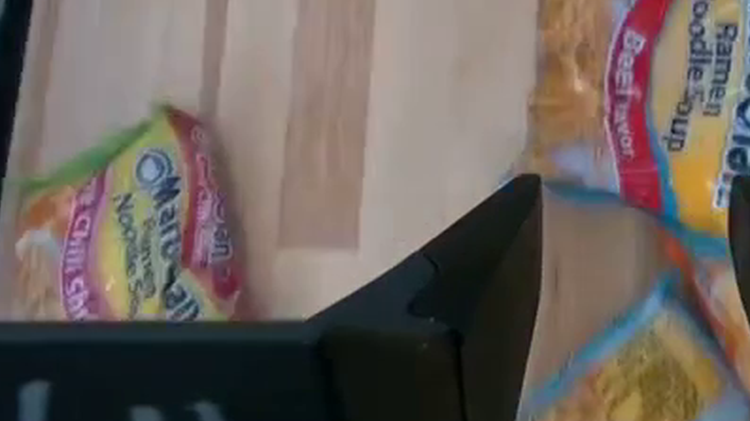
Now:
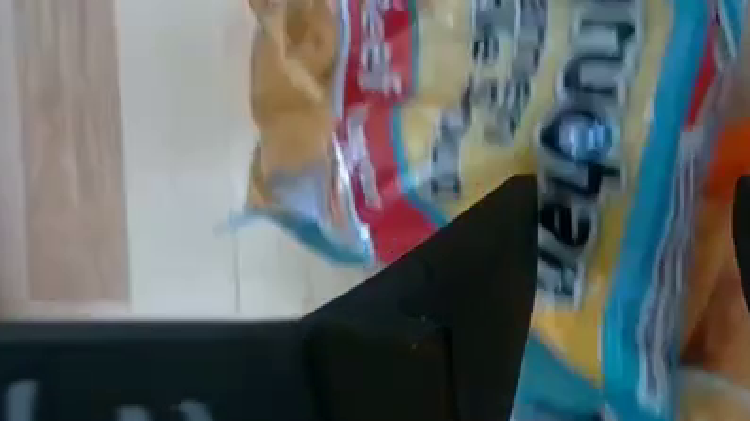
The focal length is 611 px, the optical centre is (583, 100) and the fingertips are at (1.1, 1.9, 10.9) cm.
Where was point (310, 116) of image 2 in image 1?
[578, 110]
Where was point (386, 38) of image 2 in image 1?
[632, 68]
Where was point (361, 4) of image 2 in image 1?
[621, 50]
